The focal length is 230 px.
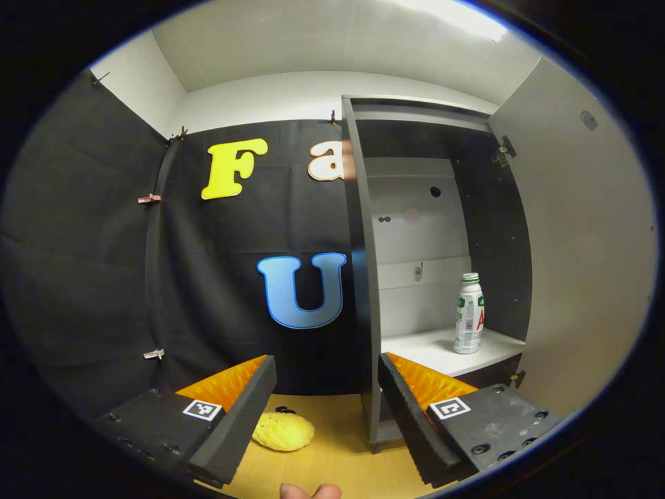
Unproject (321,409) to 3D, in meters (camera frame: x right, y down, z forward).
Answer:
(-0.031, 0.629, 0.575)

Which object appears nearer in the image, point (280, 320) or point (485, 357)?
point (485, 357)

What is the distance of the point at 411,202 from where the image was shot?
0.61m

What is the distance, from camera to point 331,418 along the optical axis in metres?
0.51

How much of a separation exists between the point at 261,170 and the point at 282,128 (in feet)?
0.88

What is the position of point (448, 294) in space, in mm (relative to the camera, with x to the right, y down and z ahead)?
(340, 149, 571)

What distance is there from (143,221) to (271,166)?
579 mm

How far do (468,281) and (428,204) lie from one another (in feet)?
1.04

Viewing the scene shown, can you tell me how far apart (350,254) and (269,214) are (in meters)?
0.33

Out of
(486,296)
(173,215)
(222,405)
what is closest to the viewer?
(222,405)

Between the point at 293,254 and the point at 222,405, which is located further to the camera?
the point at 293,254

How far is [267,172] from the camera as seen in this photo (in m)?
0.79

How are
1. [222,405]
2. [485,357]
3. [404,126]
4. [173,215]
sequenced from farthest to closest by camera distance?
[173,215] → [404,126] → [485,357] → [222,405]

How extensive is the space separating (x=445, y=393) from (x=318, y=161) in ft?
2.93

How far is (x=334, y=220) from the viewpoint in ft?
2.59

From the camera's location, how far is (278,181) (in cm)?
78.7

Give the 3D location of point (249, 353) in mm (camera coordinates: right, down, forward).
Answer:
(-308, 441, 704)

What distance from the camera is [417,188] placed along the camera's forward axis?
24.06 inches

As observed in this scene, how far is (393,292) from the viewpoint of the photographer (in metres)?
0.58

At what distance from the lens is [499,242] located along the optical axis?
1.417 ft

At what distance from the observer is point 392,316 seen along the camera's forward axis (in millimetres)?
577

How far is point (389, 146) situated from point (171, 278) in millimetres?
894

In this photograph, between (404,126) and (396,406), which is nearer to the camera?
(396,406)
